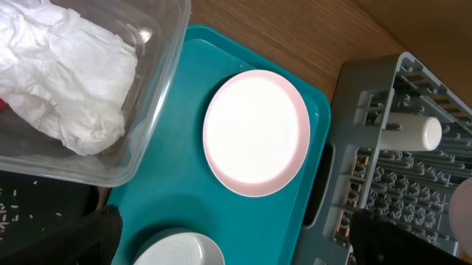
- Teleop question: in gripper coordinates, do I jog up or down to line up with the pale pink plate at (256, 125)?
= down
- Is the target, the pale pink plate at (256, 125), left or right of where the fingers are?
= right
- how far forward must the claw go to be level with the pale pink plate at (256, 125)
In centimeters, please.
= 27
